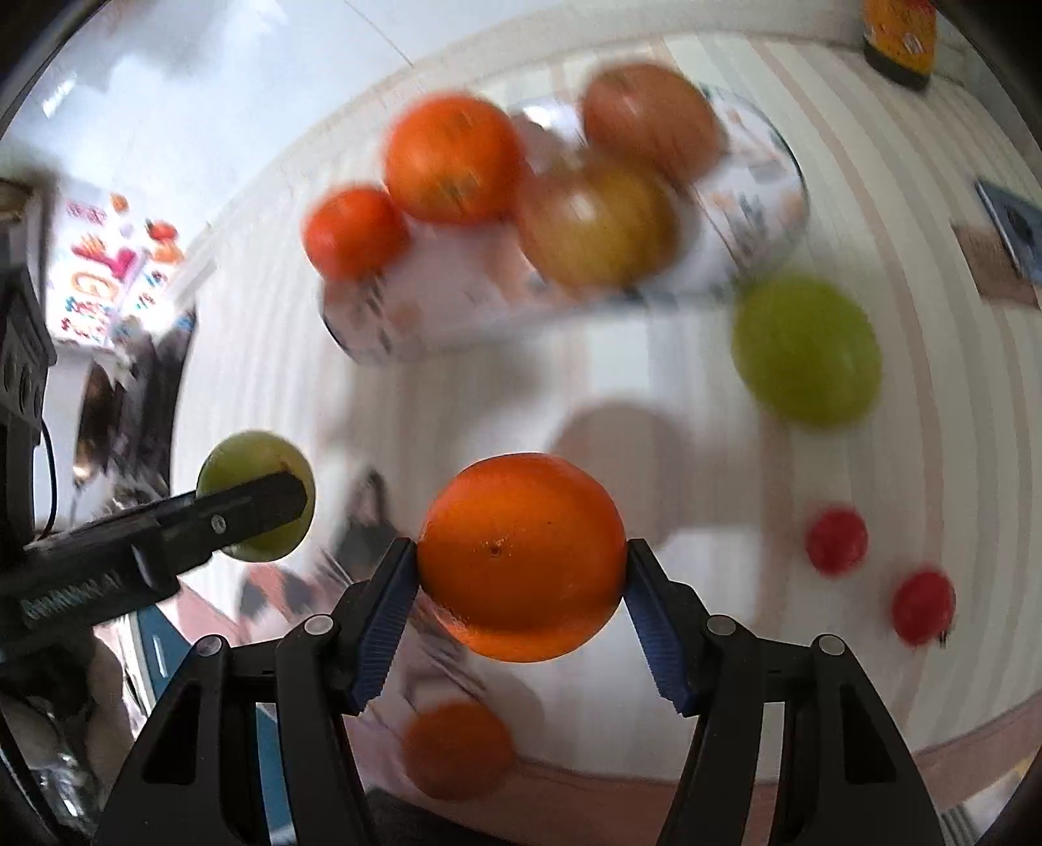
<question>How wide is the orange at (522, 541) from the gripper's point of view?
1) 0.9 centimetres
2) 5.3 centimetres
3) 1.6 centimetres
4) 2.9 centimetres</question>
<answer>2)</answer>
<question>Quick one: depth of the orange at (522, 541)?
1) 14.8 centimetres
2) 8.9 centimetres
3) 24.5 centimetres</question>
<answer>2)</answer>
